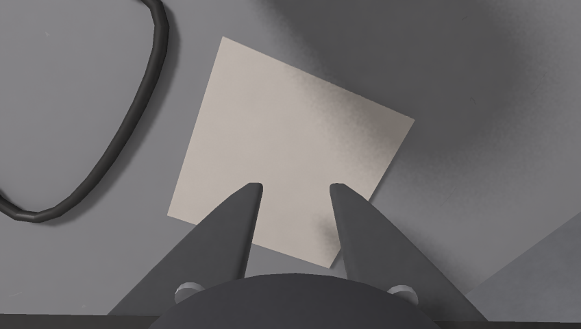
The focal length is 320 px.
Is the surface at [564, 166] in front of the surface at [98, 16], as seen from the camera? No
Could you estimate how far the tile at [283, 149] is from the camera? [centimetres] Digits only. 16.7
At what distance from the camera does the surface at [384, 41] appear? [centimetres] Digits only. 15.0
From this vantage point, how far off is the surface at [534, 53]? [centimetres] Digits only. 15.3
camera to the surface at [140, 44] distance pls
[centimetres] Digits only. 14.9
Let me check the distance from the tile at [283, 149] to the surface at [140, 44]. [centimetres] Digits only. 8.5
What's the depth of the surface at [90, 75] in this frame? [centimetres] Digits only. 15.4
